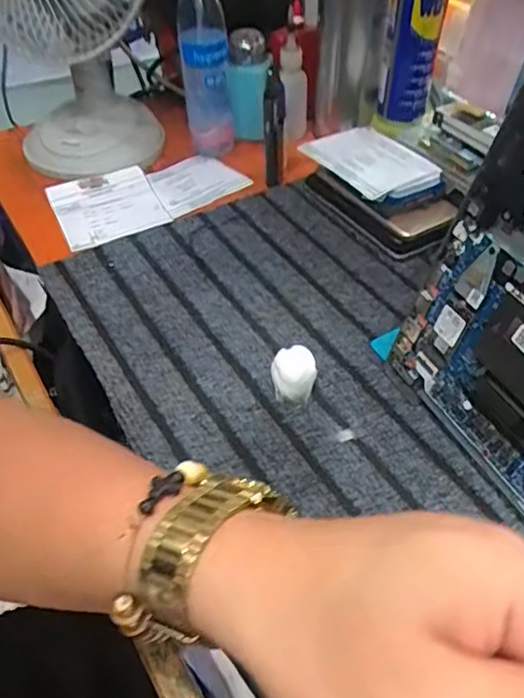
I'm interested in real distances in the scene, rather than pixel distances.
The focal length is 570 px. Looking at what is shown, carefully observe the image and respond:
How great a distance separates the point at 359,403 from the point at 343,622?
0.265 m

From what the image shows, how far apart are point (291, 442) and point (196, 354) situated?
115 millimetres

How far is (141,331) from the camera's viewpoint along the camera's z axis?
18.52 inches

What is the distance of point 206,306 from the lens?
490 mm

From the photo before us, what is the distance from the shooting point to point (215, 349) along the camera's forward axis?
45.9 centimetres

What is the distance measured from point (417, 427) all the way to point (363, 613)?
25.6 cm

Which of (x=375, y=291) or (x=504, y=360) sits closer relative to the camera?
(x=504, y=360)

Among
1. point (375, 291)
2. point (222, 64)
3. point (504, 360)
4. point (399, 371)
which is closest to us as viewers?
point (504, 360)

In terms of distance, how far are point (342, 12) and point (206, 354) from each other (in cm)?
39.4

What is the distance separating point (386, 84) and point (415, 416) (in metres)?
0.385

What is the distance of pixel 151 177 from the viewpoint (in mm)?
639

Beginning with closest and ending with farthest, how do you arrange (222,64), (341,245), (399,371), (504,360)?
(504,360) < (399,371) < (341,245) < (222,64)

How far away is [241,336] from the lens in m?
0.461

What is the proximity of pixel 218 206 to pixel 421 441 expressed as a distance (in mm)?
342

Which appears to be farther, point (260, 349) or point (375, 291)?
point (375, 291)

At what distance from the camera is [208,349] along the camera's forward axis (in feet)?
1.505

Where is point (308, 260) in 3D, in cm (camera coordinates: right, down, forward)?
(4.5, -8.2, 54.3)

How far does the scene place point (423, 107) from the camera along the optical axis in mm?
612

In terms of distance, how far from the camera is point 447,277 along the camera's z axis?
362 mm

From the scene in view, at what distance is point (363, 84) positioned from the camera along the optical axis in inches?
25.56

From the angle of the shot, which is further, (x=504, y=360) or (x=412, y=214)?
(x=412, y=214)

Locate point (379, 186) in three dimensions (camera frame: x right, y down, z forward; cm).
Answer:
(10.6, -14.5, 51.6)

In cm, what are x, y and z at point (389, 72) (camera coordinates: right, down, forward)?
(13.2, -28.0, 59.6)
